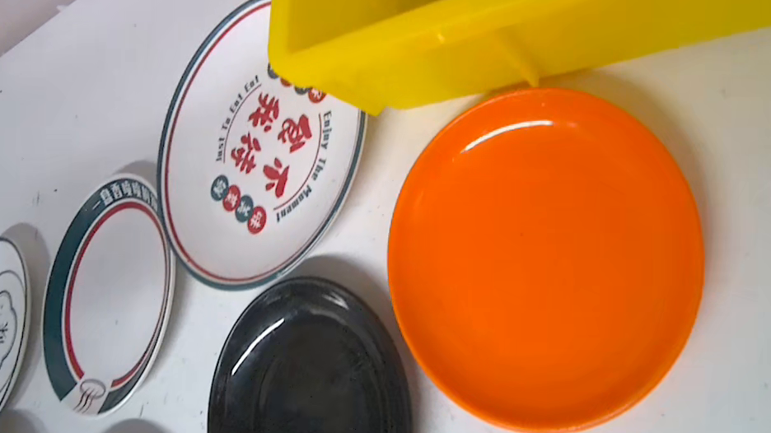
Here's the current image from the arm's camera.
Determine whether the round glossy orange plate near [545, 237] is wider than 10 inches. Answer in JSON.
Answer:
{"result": false}
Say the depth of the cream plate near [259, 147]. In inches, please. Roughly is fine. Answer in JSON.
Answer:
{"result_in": 16}
